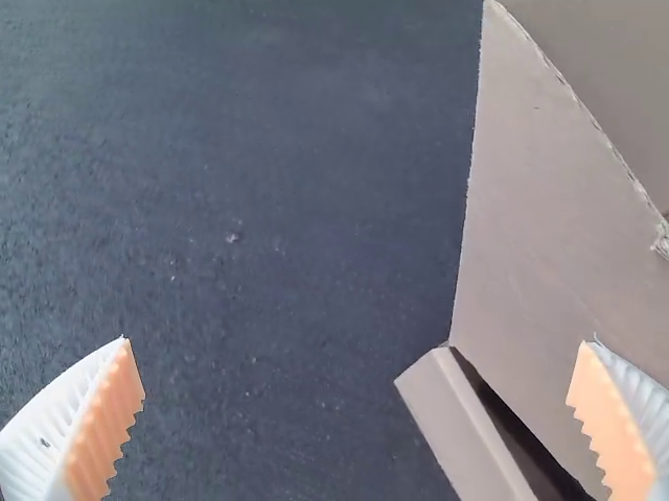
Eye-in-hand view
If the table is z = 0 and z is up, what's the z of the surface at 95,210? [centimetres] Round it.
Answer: Relative to the table, the height of the surface at 95,210 is 0 cm.
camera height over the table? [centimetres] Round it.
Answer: The camera is 27 cm above the table.
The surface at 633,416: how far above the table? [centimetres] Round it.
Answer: Relative to the table, the height of the surface at 633,416 is 18 cm.
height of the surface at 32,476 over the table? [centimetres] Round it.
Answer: Measured up from the table, the surface at 32,476 is at 18 cm.
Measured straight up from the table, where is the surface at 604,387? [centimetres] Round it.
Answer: The surface at 604,387 is 17 cm above the table.
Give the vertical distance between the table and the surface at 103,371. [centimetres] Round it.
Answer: Measured up from the table, the surface at 103,371 is at 15 cm.
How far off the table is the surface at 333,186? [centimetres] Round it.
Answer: The surface at 333,186 is 0 cm above the table.
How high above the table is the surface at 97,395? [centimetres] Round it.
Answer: Measured up from the table, the surface at 97,395 is at 16 cm.
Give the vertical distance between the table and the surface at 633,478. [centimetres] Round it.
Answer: The surface at 633,478 is 18 cm above the table.
